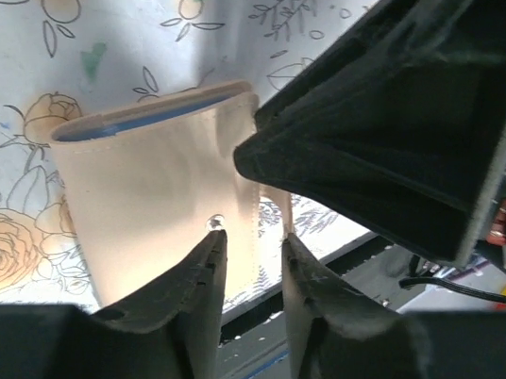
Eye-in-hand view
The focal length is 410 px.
From the fingertips, the distance to the card holder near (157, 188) comes to 0.04 m.
